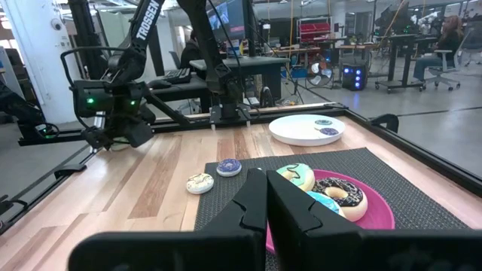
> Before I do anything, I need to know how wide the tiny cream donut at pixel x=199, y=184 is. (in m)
0.047m
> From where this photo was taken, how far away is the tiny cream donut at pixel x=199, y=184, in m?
0.428m
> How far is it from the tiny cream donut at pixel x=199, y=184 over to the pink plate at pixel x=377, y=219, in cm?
27.4cm
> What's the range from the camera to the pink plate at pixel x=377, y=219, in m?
0.313m
